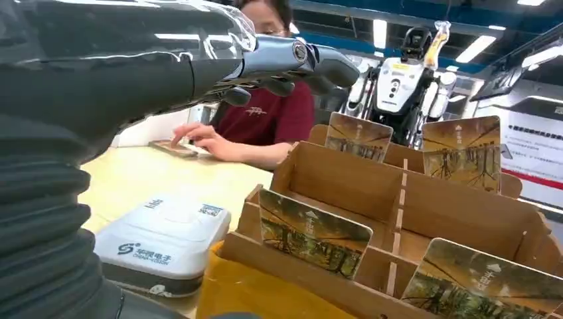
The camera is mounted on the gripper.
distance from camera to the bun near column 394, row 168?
This photo doesn't show any bun.
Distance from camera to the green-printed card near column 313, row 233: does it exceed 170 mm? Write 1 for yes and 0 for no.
0
